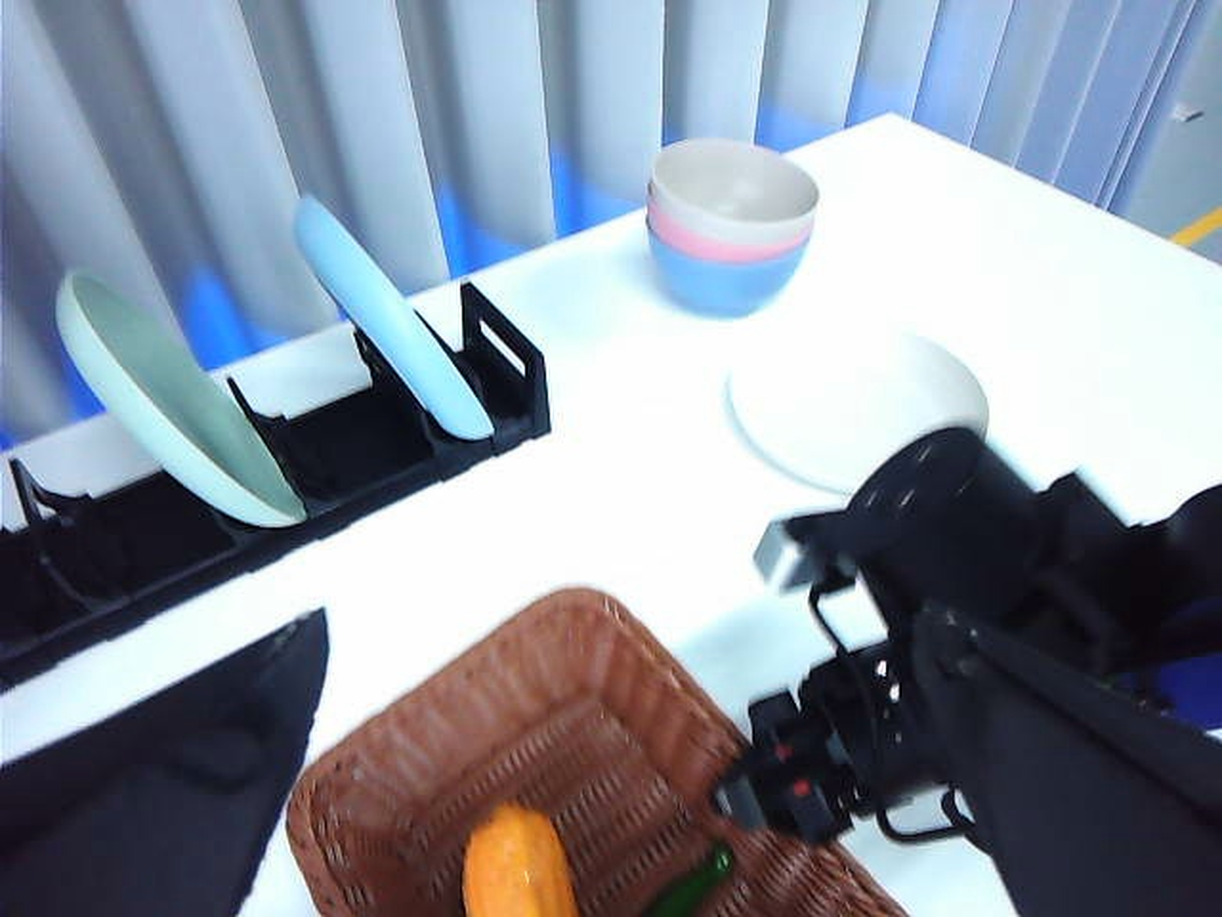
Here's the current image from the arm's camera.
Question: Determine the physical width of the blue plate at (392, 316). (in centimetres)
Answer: 3.3

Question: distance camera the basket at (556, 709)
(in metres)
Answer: 0.510

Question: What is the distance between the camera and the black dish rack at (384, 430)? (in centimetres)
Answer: 66.2

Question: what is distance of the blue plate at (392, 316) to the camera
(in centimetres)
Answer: 52.2

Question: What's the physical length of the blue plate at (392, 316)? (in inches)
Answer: 7.6

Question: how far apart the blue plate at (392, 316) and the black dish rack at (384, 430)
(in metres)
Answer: 0.160

